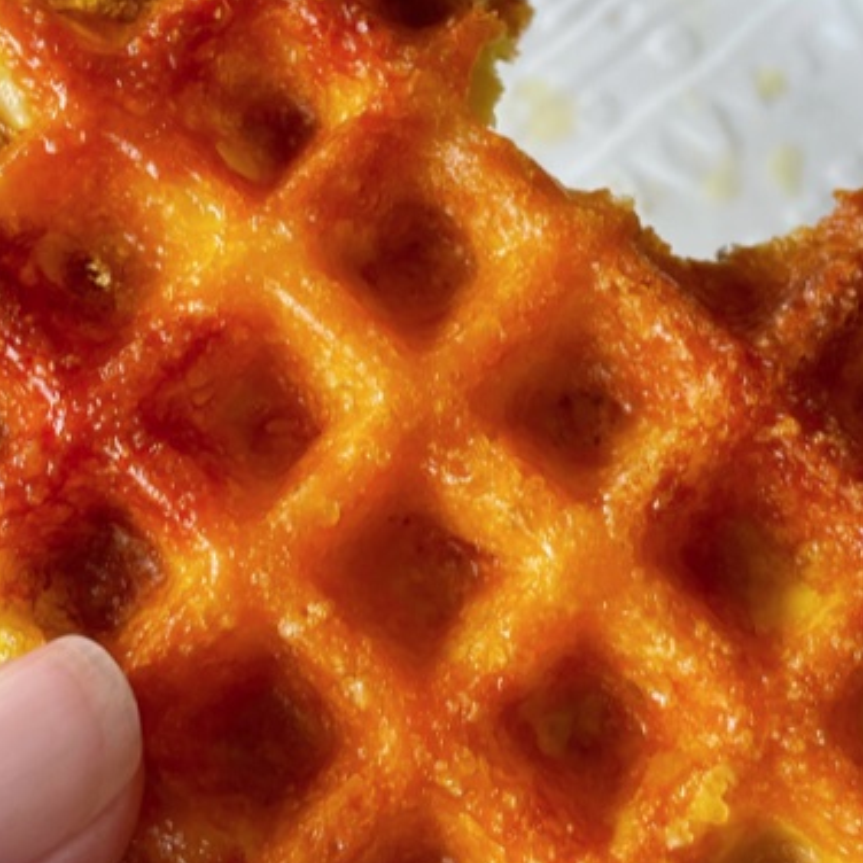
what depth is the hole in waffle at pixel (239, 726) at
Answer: Approximately 19.6 cm
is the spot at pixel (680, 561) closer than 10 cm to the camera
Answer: No
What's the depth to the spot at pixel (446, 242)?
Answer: Approximately 20.2 cm
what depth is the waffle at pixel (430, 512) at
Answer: Approximately 19.4 cm
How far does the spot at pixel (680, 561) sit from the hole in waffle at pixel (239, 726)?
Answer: Approximately 3.5 cm
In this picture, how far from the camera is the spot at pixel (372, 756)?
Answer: Approximately 18.7 cm
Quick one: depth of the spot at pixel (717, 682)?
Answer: Approximately 18.7 cm
